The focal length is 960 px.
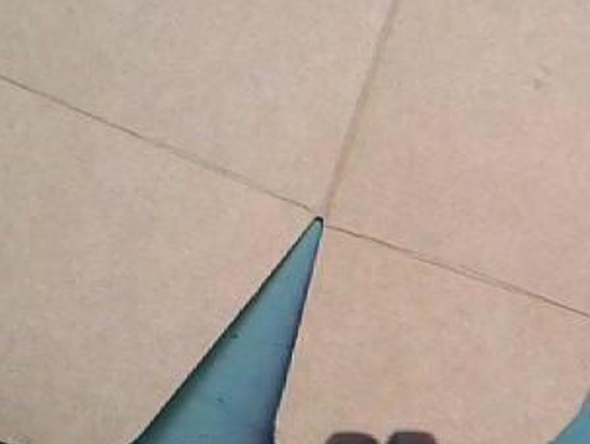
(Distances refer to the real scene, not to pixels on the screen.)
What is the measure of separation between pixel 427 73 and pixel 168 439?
0.101 m

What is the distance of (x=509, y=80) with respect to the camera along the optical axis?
226mm

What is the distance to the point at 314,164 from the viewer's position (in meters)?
0.205

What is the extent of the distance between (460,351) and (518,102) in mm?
65

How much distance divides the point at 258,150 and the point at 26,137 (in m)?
0.046

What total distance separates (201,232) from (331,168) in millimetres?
32

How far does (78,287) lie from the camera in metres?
0.184

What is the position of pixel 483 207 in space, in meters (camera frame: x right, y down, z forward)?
(0.042, -0.003, 0.210)

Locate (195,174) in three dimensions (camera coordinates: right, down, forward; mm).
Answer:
(-20, -10, 198)

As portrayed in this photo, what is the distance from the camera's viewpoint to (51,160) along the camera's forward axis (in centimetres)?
19.3

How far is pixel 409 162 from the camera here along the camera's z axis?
0.211 meters

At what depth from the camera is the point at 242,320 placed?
7.51 inches

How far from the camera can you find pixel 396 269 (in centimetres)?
20.0

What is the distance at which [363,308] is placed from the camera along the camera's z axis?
7.65 inches

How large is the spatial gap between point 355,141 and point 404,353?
48 millimetres

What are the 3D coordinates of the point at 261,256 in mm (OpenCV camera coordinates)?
(-7, 7, 195)

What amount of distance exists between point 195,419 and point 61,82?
74mm

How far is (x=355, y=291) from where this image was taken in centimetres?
19.6
